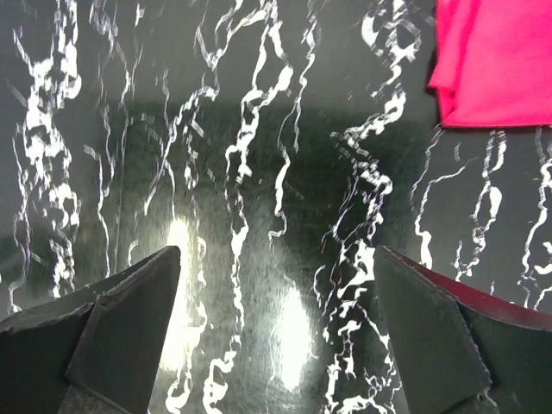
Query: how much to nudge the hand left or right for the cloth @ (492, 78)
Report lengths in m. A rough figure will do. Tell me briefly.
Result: Roughly 0.18 metres to the right.
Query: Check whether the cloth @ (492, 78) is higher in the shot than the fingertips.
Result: Yes.
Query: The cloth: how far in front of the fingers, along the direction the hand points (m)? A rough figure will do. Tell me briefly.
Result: That'd be 0.18 metres.
